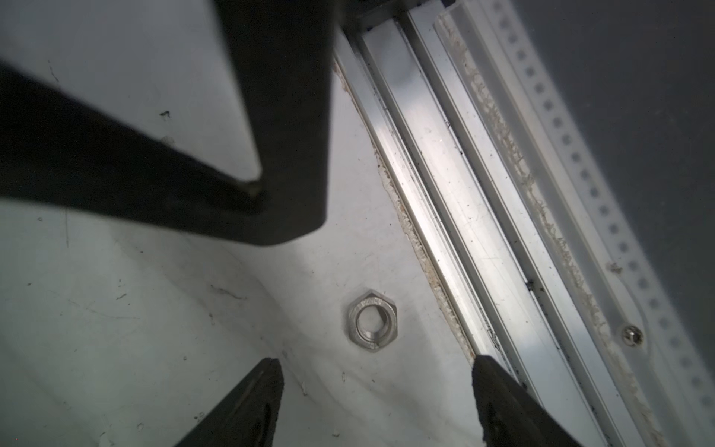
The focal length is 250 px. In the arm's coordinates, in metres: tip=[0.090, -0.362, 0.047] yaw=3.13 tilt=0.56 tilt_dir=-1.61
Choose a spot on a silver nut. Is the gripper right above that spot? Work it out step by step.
Silver nut: pixel (371, 340)
Spot straight below the gripper: (365, 334)
Gap right in the image ≈ 0.003 m
Gap up in the image ≈ -0.004 m
Image right, in the arm's axes = (cos(yaw), sin(yaw)) = (cos(3.13), sin(3.13)) = (-1.000, 0.012)
Image up, in the arm's axes = (-sin(yaw), cos(yaw)) = (-0.012, -1.000)
Move = gap right × image right + gap up × image up = 0.003 × (-1.000, 0.012) + (-0.004) × (-0.012, -1.000) = (-0.003, 0.004) m
New position = tip + move = (0.090, -0.362) + (-0.003, 0.004) = (0.087, -0.358) m
Distance to move = √((-0.003)² + 0.004²) = 0.005 m
Lined up (within 0.02 m)? 0.005 < 0.02, so yes
